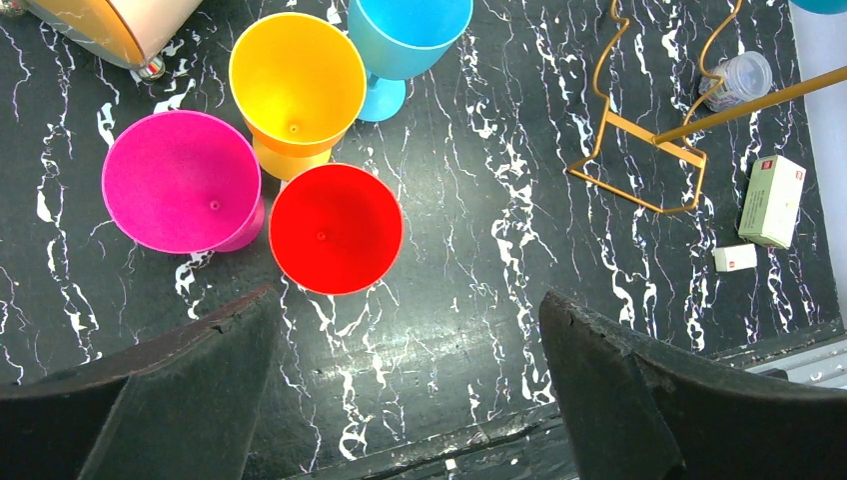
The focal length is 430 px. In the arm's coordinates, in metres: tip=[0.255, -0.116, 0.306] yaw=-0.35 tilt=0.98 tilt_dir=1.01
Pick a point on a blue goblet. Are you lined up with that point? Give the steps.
Blue goblet: pixel (407, 29)
Spot straight below the gripper: (350, 285)
Gap right in the picture ≈ 0.052 m
Gap up in the picture ≈ 0.210 m
Picture right, in the arm's axes = (cos(yaw), sin(yaw)) = (cos(-0.35), sin(-0.35)) = (0.939, -0.343)
Picture up, in the arm's axes = (-sin(yaw), cos(yaw)) = (0.343, 0.939)
Move = gap right · picture right + gap up · picture up = 0.052 · (0.939, -0.343) + 0.210 · (0.343, 0.939) = (0.121, 0.179) m
Target = tip + move = (0.255, -0.116) + (0.121, 0.179) = (0.376, 0.063) m
Length of the move = √(0.121² + 0.179²) = 0.216 m
Lined up (within 0.02 m)? 0.216 ≥ 0.02, so no
